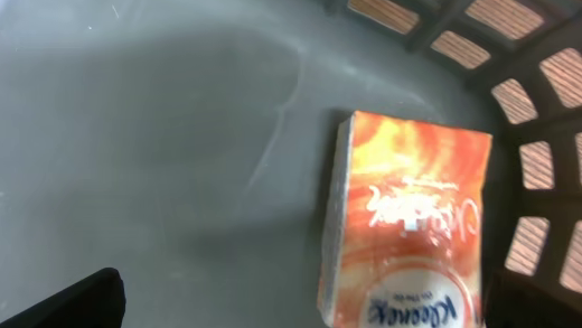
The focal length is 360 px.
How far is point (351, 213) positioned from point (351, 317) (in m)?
0.034

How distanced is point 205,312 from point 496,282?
10.4cm

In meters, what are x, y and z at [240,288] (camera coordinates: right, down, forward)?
(-0.020, 0.049, 0.144)

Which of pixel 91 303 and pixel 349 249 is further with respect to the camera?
pixel 349 249

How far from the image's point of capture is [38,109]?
0.143 metres

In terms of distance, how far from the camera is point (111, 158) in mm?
144

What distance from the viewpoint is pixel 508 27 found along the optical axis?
0.365 feet

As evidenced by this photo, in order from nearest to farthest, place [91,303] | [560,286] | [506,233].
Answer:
[91,303] < [560,286] < [506,233]

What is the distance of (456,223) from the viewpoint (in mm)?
125

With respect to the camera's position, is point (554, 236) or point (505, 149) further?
point (505, 149)

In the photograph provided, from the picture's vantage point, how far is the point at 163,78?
0.148 m

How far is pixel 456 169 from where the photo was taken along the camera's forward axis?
0.127 m

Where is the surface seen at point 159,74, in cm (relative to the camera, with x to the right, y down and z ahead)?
(-5.3, -3.6, 14.8)

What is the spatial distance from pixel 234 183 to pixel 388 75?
0.079 m

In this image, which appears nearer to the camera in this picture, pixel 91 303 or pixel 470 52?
pixel 91 303

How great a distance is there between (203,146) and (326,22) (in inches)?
2.75

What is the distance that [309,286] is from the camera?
146mm

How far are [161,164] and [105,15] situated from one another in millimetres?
65

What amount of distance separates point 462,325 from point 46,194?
160 millimetres

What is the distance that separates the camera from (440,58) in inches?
5.52

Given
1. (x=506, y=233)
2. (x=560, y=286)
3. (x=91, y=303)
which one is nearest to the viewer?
(x=91, y=303)

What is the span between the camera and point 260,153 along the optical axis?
0.149m

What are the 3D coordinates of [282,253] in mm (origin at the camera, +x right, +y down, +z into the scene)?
(-3, 36, 146)
